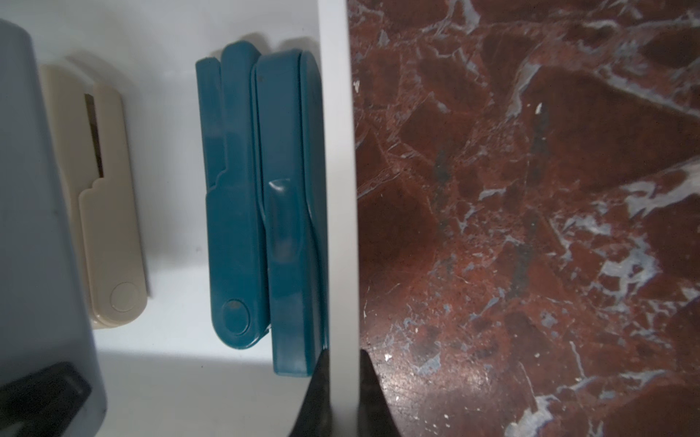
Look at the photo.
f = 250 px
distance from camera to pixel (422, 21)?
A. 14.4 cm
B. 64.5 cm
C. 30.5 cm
A. 14.4 cm

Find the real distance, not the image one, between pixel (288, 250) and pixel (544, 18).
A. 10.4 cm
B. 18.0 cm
B. 18.0 cm

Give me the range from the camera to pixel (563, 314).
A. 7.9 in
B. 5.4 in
B. 5.4 in

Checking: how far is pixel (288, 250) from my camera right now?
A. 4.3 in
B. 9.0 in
A. 4.3 in

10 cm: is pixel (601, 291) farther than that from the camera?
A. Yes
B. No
A. Yes

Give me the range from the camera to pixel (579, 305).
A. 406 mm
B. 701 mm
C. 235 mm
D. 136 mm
D. 136 mm

